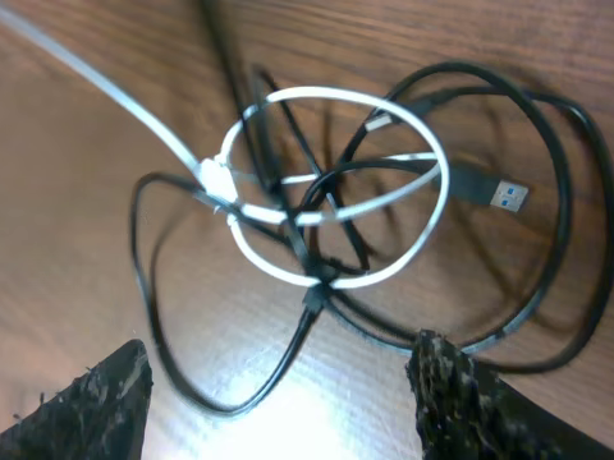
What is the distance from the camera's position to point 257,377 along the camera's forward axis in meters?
0.22

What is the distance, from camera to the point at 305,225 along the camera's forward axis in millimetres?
230

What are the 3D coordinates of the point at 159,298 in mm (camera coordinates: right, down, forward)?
(-91, 42, 249)

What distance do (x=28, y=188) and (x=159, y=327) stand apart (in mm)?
164

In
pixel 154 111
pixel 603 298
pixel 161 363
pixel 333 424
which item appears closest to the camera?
pixel 603 298

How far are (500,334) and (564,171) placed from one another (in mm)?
79

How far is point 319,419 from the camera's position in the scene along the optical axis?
0.686 ft

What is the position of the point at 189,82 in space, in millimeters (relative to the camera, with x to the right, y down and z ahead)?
(-79, -99, 271)

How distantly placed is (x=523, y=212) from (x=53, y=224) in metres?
0.30

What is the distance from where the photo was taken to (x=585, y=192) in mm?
195

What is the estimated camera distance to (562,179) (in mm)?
198

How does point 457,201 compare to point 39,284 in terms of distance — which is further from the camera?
point 39,284

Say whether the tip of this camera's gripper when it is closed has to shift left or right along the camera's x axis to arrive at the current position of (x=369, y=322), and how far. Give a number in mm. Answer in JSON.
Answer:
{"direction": "right", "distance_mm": 39}

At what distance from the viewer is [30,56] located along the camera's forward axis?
327mm

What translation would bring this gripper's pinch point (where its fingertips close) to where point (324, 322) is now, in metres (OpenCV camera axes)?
(0.017, 0.014, 0.123)

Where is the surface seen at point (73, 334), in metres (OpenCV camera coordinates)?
(-0.156, 0.070, 0.263)

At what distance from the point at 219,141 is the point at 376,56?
10.4cm

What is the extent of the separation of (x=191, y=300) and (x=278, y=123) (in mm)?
118

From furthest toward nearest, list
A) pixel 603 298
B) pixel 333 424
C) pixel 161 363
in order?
pixel 161 363 → pixel 333 424 → pixel 603 298

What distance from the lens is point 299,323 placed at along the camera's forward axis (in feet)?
0.72

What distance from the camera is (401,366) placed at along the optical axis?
0.666 feet

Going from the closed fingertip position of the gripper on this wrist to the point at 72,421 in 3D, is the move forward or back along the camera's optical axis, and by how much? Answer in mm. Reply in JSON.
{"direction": "back", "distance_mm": 36}

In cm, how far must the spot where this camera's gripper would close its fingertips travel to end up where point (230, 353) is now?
14.3

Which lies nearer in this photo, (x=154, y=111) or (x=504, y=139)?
(x=504, y=139)

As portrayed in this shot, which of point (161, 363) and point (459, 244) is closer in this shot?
point (459, 244)

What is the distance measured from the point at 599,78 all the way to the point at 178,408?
27.1cm

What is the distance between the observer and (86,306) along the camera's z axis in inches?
10.41
